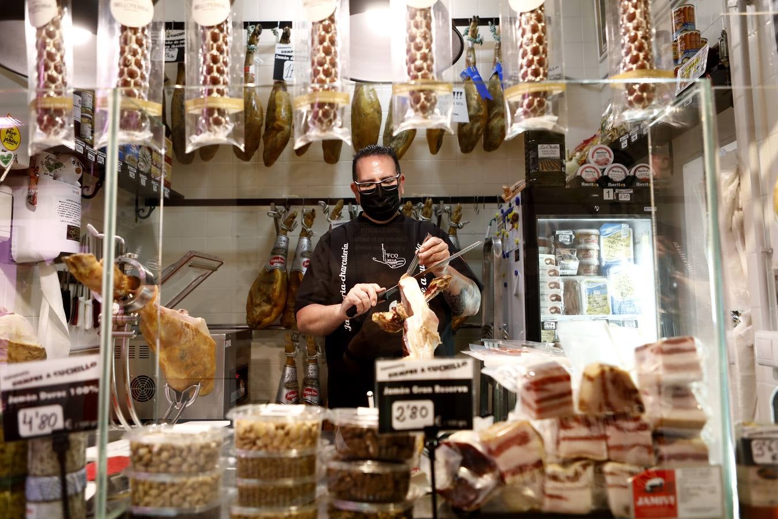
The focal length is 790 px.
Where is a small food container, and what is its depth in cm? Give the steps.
Position in the image: (276, 427)
Edge pixels: (235, 427), (320, 427)
Span in pixels = 320 - 235 = 85 px
Real span: about 11.9 cm
Depth = focal length * real span / span in pixels = 790 * 11.9 / 85 = 110.6 cm
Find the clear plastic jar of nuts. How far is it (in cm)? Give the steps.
Position in the image: (174, 450)
Edge pixels: (130, 450), (220, 450)
Span in pixels = 220 - 130 = 90 px
Real span: about 12.3 cm
Depth = focal length * real span / span in pixels = 790 * 12.3 / 90 = 108.0 cm
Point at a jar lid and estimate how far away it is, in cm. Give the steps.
Position in the image: (174, 435)
Edge pixels: (124, 435), (226, 435)
Span in pixels = 226 - 124 = 102 px
Real span: about 14.0 cm
Depth = focal length * real span / span in pixels = 790 * 14.0 / 102 = 108.4 cm
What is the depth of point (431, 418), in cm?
107.2
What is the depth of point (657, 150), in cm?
134.2
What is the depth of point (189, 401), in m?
1.486
